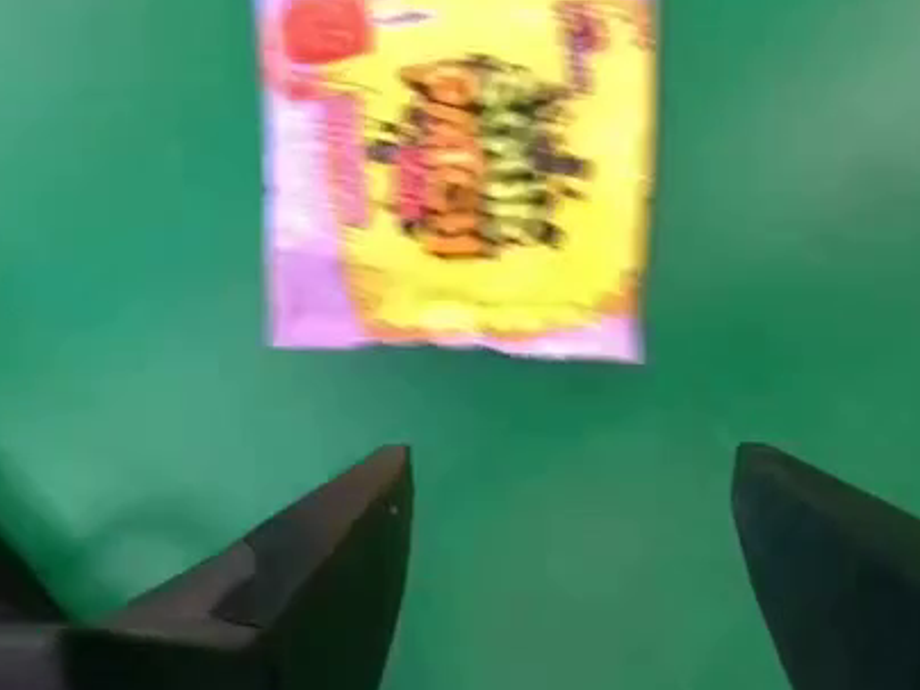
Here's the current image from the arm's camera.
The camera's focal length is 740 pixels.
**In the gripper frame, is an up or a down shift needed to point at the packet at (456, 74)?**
up

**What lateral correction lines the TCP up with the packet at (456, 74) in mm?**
21 left

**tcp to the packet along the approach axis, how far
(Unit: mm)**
53

